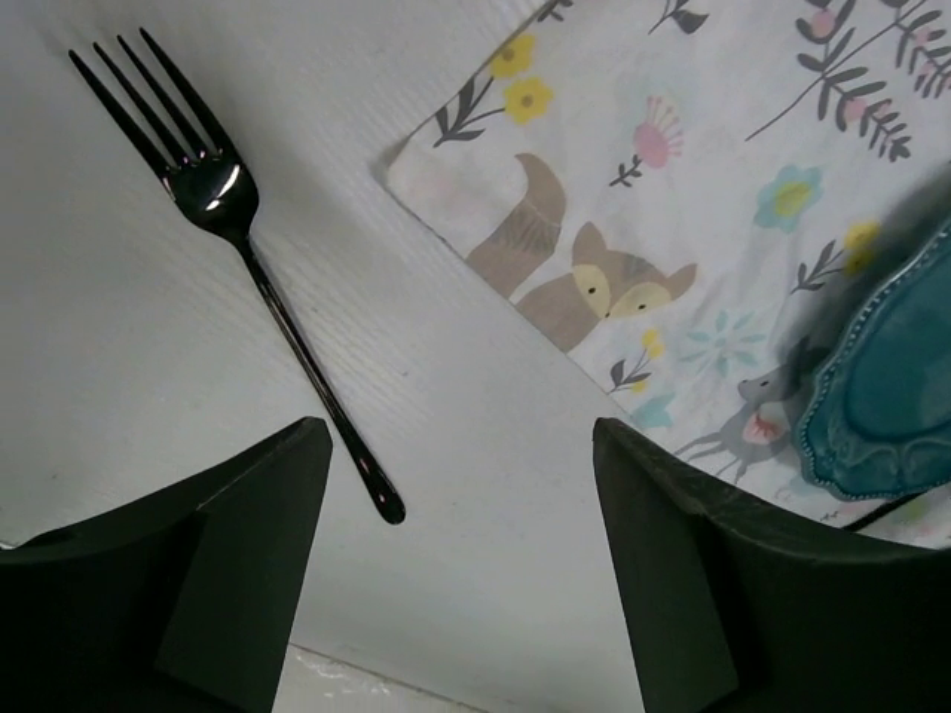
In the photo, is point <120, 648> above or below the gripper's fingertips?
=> below
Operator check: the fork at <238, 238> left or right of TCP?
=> left
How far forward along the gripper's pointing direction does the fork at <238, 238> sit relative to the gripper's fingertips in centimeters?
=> 6.2cm
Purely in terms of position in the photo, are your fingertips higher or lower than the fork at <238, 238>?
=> lower
